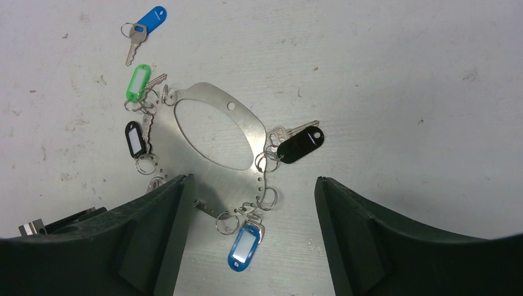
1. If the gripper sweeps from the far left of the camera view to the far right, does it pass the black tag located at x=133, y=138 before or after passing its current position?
before
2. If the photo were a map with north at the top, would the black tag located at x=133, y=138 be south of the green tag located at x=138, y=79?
yes
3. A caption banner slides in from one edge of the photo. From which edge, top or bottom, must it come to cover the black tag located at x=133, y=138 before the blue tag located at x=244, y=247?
top
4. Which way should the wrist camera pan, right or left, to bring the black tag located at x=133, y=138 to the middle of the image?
left
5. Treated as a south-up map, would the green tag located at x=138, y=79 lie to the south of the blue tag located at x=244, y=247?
yes
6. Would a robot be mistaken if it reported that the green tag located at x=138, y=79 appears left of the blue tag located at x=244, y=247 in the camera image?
no
